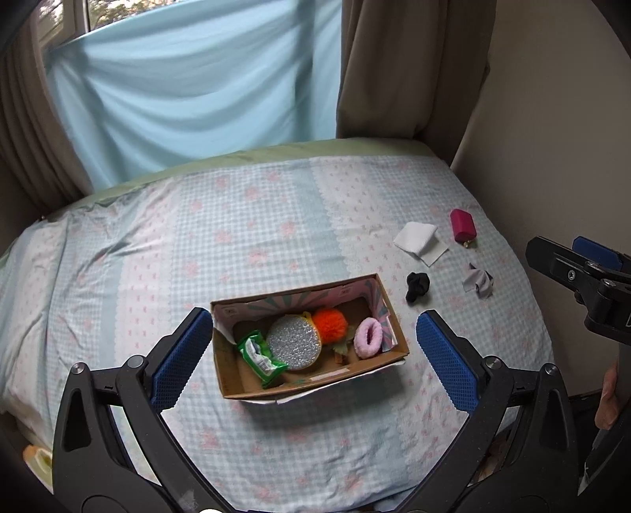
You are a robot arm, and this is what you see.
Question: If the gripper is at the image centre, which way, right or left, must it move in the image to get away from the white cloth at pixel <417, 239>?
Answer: left

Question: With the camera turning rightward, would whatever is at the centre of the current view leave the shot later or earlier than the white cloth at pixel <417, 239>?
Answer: earlier

